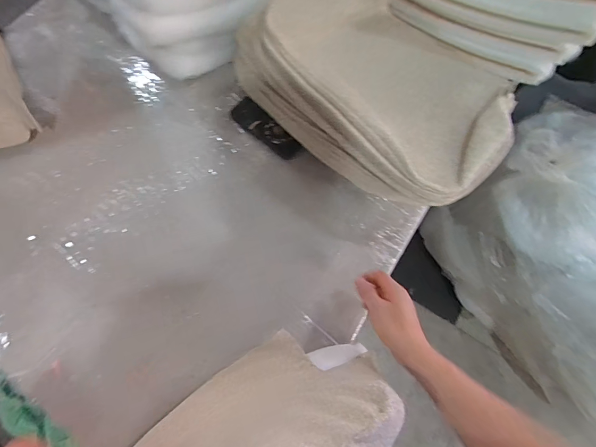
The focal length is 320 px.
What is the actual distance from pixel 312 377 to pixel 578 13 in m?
0.820

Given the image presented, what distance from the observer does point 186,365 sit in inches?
21.59

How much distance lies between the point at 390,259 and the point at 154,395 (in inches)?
18.71

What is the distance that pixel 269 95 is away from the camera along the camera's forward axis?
0.584 m

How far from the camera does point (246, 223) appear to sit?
605mm

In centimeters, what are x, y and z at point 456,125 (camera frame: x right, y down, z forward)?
(26.1, -16.5, 54.4)

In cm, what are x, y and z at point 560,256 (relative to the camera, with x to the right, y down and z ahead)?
(68.0, 8.3, 88.6)

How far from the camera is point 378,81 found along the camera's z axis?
551 mm

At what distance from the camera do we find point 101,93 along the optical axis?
2.131 ft

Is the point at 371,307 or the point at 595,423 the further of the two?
the point at 595,423

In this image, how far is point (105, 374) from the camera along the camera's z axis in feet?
1.736

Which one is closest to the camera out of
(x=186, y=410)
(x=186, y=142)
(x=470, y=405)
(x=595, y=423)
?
(x=470, y=405)

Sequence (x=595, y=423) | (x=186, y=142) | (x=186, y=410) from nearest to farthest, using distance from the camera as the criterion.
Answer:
(x=186, y=410) → (x=186, y=142) → (x=595, y=423)

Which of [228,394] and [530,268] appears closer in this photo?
[228,394]

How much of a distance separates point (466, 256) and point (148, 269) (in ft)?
3.214

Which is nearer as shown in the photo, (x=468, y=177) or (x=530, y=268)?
(x=468, y=177)

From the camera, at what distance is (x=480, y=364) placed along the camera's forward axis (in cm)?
127.3

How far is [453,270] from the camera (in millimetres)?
1154

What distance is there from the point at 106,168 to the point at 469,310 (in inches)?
51.70

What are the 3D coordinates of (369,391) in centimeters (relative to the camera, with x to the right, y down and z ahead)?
(8.4, 19.9, 40.0)

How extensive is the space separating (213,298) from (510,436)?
44.2cm

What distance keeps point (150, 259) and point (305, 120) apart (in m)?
0.376

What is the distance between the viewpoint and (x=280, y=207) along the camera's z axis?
0.620 m
